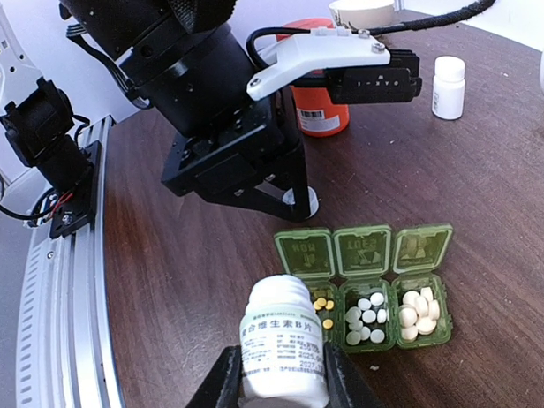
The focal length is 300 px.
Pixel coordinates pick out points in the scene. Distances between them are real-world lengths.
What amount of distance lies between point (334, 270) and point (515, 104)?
0.299m

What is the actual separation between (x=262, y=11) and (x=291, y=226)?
0.505 m

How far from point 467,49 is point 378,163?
322mm

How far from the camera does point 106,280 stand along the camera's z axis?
233 millimetres

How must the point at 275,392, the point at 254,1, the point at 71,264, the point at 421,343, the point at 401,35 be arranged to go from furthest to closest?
the point at 254,1, the point at 401,35, the point at 71,264, the point at 421,343, the point at 275,392

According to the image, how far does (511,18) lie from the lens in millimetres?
360

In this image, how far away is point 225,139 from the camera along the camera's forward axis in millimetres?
129

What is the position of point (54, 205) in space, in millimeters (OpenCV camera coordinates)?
(-284, 3, 320)

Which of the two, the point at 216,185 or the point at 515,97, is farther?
the point at 515,97

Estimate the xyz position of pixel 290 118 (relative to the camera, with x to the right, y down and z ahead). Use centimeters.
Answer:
(1.0, -4.4, 15.1)

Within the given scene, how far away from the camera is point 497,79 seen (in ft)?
0.947

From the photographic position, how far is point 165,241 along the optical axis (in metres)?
0.248

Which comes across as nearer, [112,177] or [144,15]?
[144,15]

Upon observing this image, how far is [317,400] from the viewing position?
72mm

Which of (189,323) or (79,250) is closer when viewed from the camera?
(189,323)

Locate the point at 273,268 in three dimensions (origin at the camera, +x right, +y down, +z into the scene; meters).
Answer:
(0.001, 0.044, 0.203)

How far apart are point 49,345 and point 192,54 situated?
0.860 feet

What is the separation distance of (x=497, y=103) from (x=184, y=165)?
33.1 centimetres

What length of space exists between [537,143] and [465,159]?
0.092 meters

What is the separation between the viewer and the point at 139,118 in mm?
456

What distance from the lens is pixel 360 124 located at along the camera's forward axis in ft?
0.938

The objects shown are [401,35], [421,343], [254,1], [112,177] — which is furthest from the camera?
[254,1]

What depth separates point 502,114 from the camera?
0.801ft
